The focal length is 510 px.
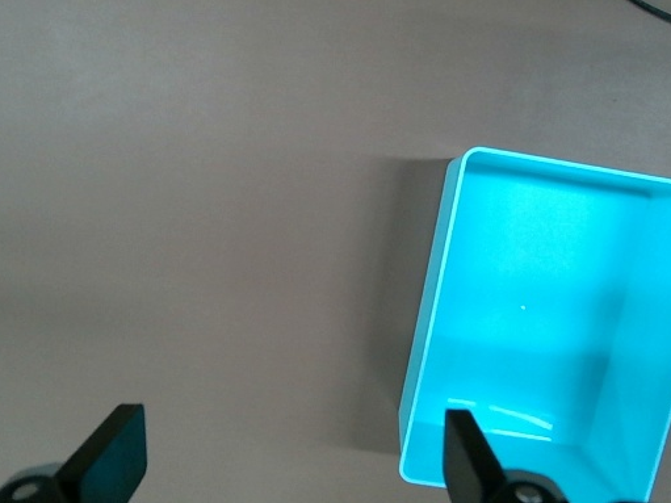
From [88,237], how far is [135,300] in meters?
0.09

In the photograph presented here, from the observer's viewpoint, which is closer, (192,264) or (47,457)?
(192,264)

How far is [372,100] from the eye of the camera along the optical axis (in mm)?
521

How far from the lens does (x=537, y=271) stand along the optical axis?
0.55 metres

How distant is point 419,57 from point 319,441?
439 millimetres

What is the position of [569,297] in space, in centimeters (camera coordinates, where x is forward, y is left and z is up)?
(55.7, -25.5, -5.0)

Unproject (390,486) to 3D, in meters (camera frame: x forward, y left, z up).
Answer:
(0.602, -0.064, -0.275)

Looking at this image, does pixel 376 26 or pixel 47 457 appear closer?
pixel 376 26

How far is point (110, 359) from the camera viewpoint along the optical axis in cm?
57.6

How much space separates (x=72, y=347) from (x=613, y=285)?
1.983 feet

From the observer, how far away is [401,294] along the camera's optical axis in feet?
1.83

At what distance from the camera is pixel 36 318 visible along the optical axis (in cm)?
56.7

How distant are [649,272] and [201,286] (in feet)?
1.55

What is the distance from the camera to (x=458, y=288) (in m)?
0.56

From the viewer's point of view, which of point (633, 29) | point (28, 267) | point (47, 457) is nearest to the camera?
point (633, 29)

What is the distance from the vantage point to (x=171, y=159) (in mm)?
533

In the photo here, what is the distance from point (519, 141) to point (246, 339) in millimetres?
364

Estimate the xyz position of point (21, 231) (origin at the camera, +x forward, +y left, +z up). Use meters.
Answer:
(0.549, 0.343, 0.022)

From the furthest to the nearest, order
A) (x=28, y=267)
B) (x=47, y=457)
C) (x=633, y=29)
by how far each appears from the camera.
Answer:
(x=47, y=457) → (x=28, y=267) → (x=633, y=29)

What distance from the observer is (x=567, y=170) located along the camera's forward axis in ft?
1.49

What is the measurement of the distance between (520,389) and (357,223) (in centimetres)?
26.3

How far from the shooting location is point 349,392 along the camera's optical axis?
1.906ft

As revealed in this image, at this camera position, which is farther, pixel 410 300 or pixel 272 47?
pixel 410 300
